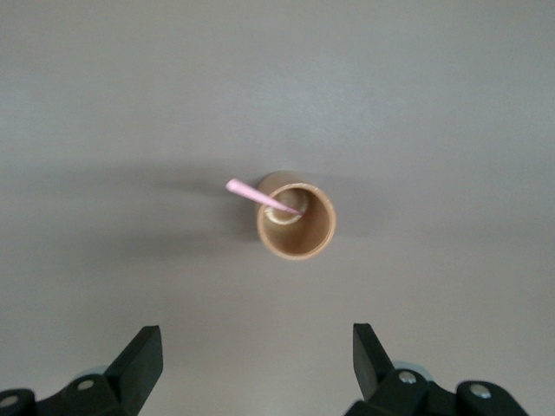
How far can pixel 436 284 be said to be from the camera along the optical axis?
520 millimetres

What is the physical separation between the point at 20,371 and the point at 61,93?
41.3cm

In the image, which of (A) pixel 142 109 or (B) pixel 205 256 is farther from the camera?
(B) pixel 205 256

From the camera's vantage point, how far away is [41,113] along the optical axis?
0.425 m

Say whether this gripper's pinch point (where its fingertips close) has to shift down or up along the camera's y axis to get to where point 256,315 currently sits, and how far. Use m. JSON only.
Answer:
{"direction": "down", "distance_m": 0.101}

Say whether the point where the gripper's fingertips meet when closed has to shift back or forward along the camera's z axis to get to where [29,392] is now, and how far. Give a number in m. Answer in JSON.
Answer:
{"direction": "back", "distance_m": 0.062}

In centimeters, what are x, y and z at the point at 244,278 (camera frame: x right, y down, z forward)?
(-5.1, 10.2, 49.4)

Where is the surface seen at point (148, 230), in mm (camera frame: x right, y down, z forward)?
(-183, 29, 468)

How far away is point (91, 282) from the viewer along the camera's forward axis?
1.567 feet

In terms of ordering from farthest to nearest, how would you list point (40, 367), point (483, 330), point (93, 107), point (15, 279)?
point (483, 330)
point (40, 367)
point (15, 279)
point (93, 107)

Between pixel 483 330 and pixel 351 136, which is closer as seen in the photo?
pixel 351 136

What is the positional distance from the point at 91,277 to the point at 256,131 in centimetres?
31.3

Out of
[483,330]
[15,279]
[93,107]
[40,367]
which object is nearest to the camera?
[93,107]

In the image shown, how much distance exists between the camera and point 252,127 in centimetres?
44.9

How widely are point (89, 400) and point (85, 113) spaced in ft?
1.395

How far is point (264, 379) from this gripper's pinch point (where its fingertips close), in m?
0.427

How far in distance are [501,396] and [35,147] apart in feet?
1.729

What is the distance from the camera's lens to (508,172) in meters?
0.489

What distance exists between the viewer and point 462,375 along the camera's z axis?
0.560 m

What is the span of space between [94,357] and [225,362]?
0.196 metres

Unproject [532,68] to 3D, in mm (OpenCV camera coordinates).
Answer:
(349, -194, 459)

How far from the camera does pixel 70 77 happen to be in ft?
1.373

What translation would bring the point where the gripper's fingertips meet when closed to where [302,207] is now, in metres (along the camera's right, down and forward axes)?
(0.042, -0.062, 0.298)

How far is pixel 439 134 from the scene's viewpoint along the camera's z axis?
46.9 cm

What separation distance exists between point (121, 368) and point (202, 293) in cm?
39.0

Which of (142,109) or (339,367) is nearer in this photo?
(142,109)

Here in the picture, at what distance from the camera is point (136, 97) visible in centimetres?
43.0
